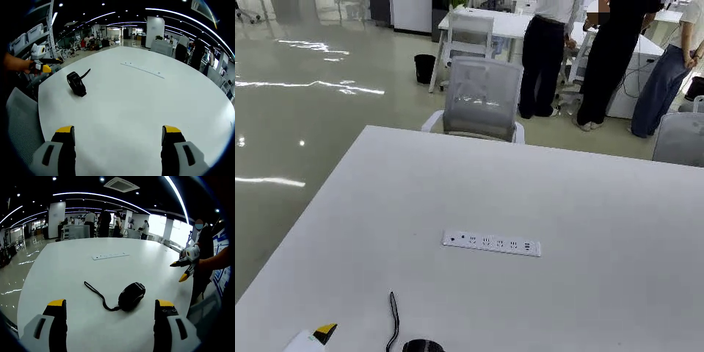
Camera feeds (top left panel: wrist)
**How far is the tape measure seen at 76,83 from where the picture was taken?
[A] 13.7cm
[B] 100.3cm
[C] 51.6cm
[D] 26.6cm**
D

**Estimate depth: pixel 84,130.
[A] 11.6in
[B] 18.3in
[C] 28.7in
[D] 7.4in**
D

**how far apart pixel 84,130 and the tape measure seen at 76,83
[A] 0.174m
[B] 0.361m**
A

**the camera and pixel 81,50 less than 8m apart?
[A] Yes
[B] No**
A

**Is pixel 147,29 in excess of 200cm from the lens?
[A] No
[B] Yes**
B

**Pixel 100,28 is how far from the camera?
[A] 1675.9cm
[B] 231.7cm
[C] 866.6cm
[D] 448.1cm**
D

